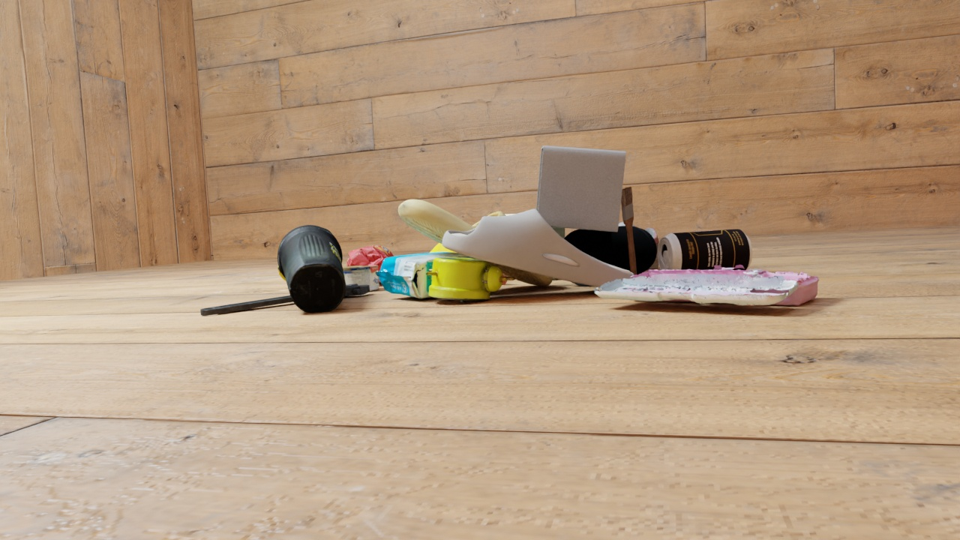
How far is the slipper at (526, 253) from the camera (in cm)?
90.9
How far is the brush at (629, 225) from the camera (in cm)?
103.4
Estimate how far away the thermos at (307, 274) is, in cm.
96.9
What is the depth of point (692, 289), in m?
0.730
